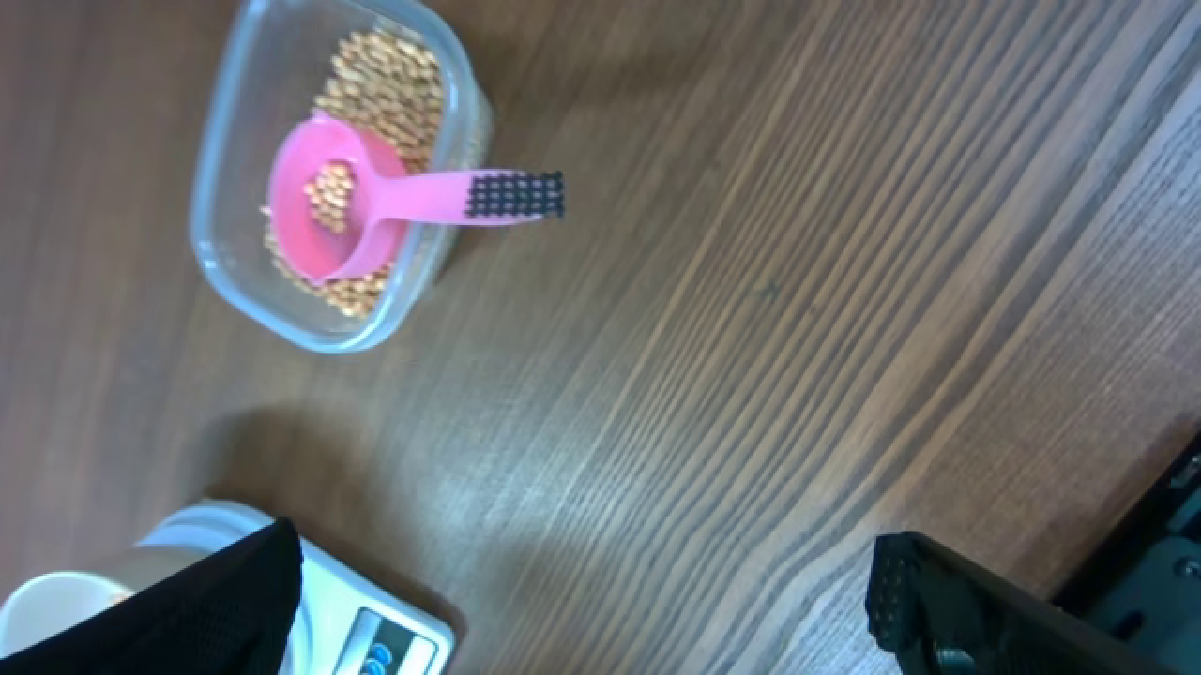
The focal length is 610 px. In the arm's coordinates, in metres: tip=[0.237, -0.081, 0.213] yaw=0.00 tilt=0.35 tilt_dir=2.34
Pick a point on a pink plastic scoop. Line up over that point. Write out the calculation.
Pink plastic scoop: pixel (490, 197)
Spot straight below the gripper: (707, 330)
Offset right in the picture ~ -0.077 m
Offset up in the picture ~ 0.063 m
Picture right, in the arm's axes = (cos(yaw), sin(yaw)) = (cos(0.00), sin(0.00)) = (1.000, 0.000)
Picture up, in the arm's axes = (-sin(yaw), cos(yaw)) = (0.000, 1.000)
Move = offset right * picture right + offset up * picture up = -0.077 * (1.000, 0.000) + 0.063 * (0.000, 1.000) = (-0.077, 0.063) m
Goal = tip + move = (0.237, -0.081) + (-0.077, 0.063) = (0.160, -0.018) m
Distance to move = sqrt((-0.077)**2 + 0.063**2) = 0.099 m
Already lined up (within 0.02 m)? 0.099 >= 0.02, so no
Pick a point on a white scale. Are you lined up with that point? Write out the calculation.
White scale: pixel (361, 634)
Spot straight below the gripper: (707, 330)
Offset right in the picture ~ -0.205 m
Offset up in the picture ~ -0.201 m
Picture right, in the arm's axes = (cos(yaw), sin(yaw)) = (cos(0.00), sin(0.00)) = (1.000, 0.000)
Picture up, in the arm's axes = (-sin(yaw), cos(yaw)) = (0.000, 1.000)
Move = offset right * picture right + offset up * picture up = -0.205 * (1.000, 0.000) + (-0.201) * (0.000, 1.000) = (-0.205, -0.201) m
Goal = tip + move = (0.237, -0.081) + (-0.205, -0.201) = (0.032, -0.282) m
Distance to move = sqrt((-0.205)**2 + (-0.201)**2) = 0.287 m
Lined up (within 0.02 m)? 0.287 >= 0.02, so no
